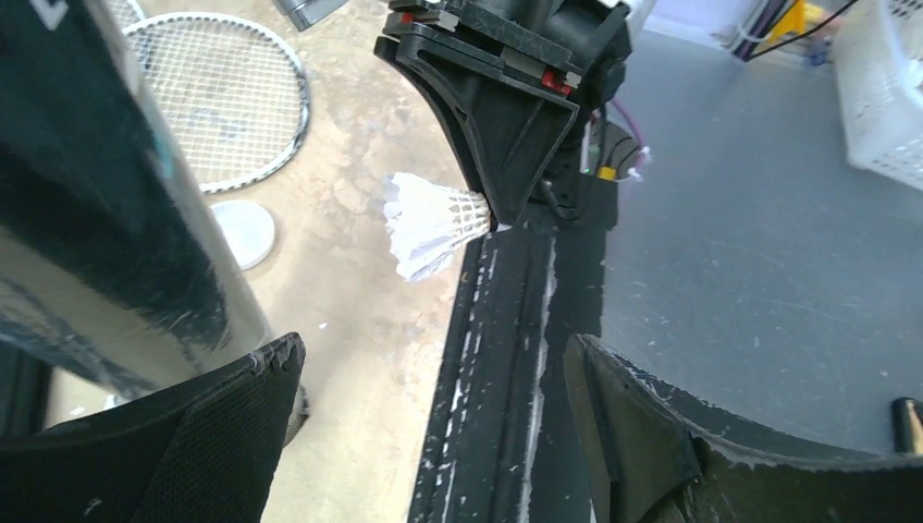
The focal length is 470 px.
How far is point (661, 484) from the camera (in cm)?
8.6
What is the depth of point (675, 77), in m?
0.599
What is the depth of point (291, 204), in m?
0.418
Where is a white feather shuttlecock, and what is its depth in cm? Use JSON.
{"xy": [437, 217], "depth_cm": 26.7}
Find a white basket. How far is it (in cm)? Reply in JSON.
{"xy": [880, 37], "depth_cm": 55.5}
